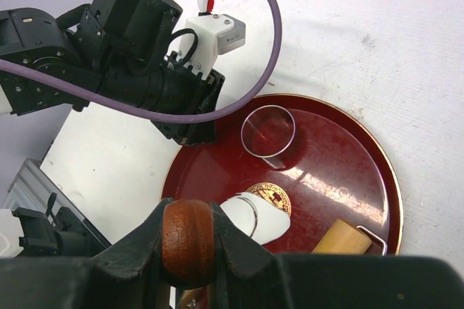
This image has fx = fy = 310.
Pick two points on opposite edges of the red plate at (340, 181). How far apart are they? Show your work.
True span ≈ 29.0 cm
Opposite edges: (169, 172), (394, 174)
Span in pixels = sqrt((394 - 169)^2 + (174 - 172)^2) = 225 px
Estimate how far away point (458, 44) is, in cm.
33.8
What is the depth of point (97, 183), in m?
0.57
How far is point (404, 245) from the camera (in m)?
0.32
